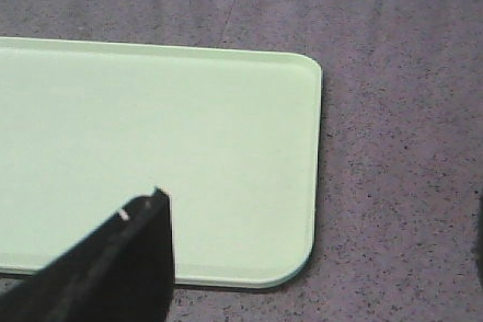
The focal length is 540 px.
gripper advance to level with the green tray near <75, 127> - 0.309 meters
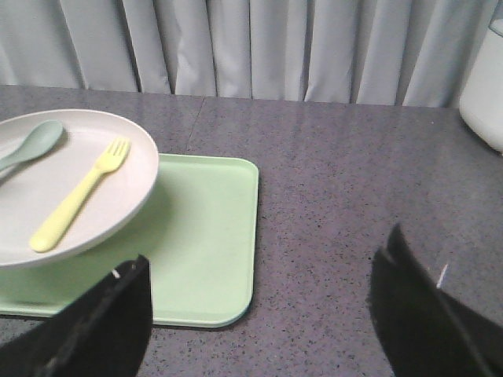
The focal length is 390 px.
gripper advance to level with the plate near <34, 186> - 0.300 meters
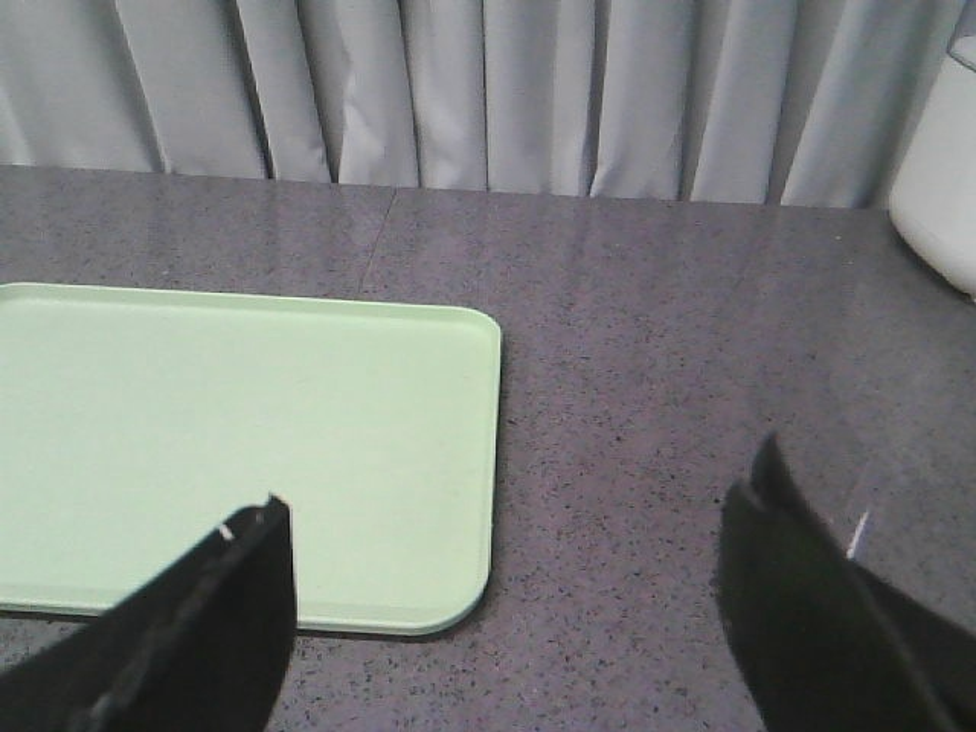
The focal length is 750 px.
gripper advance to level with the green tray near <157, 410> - 0.308 meters
